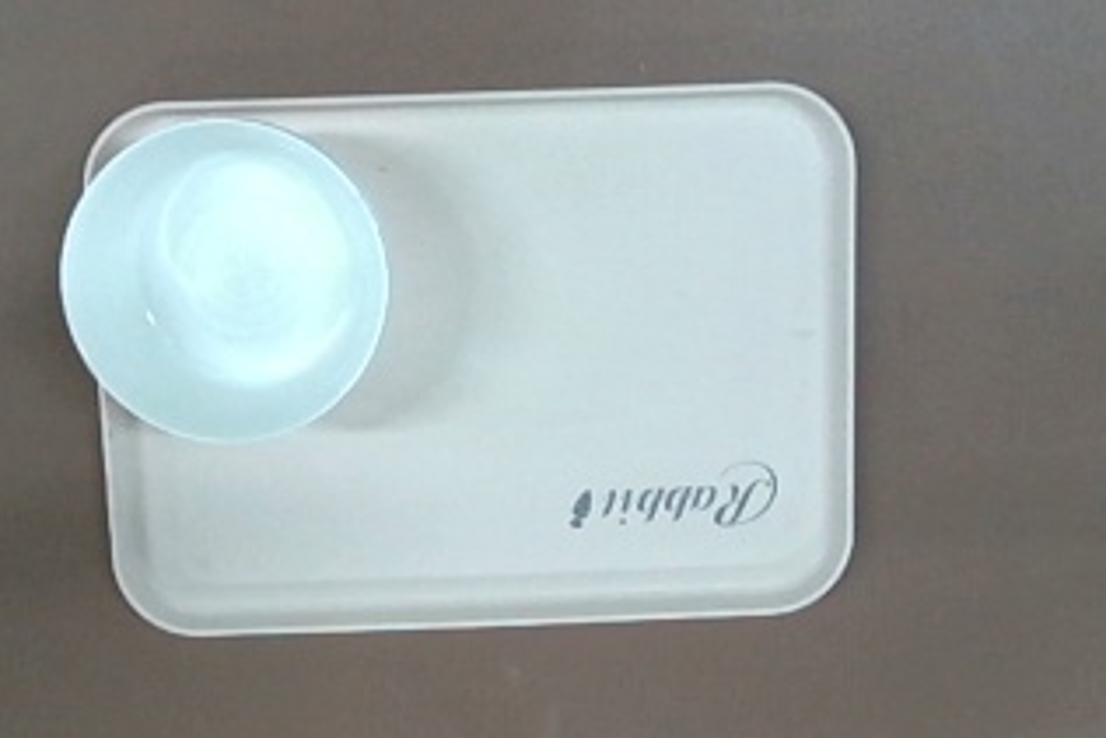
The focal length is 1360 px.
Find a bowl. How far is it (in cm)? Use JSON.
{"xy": [218, 278], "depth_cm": 53.3}
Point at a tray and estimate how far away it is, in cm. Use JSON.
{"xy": [652, 337], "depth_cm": 55.5}
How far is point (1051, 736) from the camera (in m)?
0.583
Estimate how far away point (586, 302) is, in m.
0.552
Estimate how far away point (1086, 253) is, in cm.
55.4
